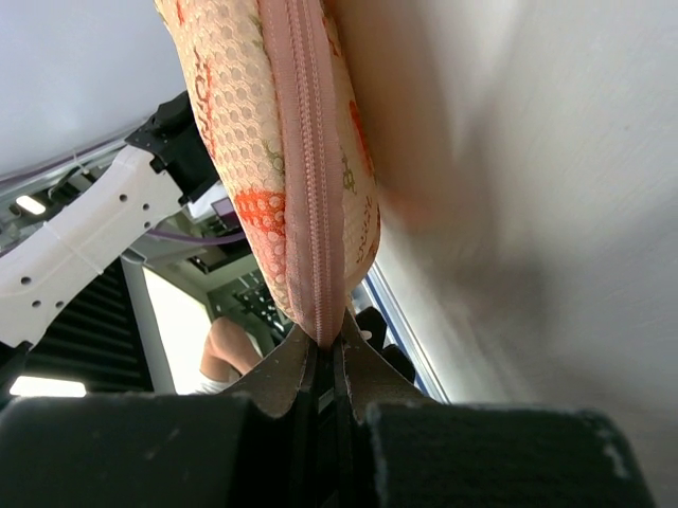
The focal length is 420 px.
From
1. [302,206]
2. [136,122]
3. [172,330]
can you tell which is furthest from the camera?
[172,330]

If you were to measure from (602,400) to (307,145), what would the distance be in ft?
0.24

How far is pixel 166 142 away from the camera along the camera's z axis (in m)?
0.38

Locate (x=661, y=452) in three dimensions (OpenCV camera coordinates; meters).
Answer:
(0.053, 0.032, 0.067)

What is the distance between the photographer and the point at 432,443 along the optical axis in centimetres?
3.2

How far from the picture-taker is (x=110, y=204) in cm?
36.0

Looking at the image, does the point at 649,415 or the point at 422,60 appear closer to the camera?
the point at 649,415

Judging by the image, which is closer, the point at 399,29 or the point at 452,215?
the point at 399,29

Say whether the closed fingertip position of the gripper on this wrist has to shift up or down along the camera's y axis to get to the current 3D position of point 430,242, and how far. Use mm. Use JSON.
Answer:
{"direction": "up", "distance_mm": 25}

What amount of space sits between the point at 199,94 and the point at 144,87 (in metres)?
0.73

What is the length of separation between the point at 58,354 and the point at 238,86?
3.38 metres

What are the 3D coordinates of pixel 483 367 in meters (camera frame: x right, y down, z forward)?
(0.053, 0.040, 0.152)

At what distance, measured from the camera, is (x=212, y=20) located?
0.08 m

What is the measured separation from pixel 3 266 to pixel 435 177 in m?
0.37

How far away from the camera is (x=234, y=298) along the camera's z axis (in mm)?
5057

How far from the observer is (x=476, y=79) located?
0.231 ft

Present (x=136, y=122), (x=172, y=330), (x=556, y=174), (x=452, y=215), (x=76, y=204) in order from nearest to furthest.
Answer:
(x=556, y=174) → (x=452, y=215) → (x=76, y=204) → (x=136, y=122) → (x=172, y=330)

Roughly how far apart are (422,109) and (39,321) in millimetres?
375

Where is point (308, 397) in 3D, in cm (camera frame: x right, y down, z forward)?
(-0.5, 2.4, 7.1)

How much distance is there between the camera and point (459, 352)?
180mm

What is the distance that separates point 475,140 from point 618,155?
0.03 meters

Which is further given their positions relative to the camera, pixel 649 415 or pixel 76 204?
pixel 76 204

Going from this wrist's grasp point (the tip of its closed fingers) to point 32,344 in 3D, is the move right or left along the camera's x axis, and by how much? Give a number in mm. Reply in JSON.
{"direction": "left", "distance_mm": 253}

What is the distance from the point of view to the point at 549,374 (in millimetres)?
96

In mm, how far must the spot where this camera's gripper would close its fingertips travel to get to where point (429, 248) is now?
43

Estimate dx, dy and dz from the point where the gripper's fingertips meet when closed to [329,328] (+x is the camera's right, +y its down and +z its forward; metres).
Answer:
(0.002, -0.003, -0.048)

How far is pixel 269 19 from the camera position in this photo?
0.248 ft
